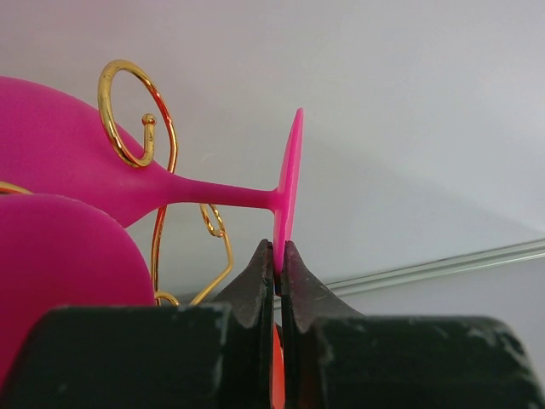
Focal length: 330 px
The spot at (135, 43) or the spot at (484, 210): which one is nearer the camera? Closer: the spot at (135, 43)
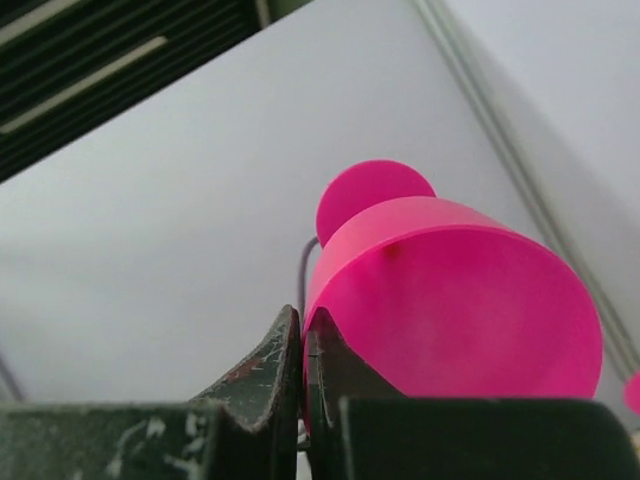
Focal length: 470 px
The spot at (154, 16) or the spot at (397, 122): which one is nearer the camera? Closer: the spot at (397, 122)
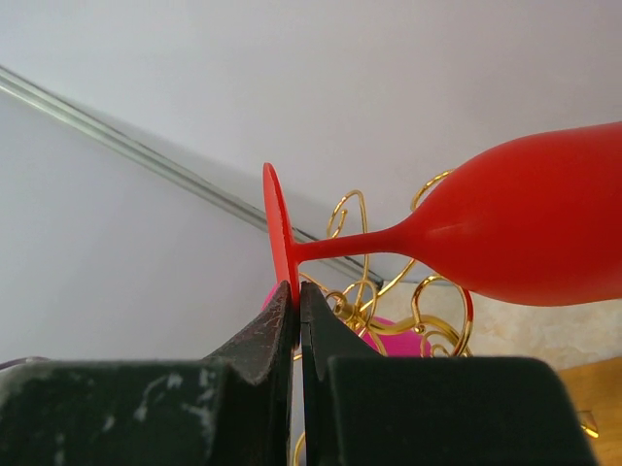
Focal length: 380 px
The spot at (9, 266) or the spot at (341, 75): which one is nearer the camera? Closer: the spot at (341, 75)
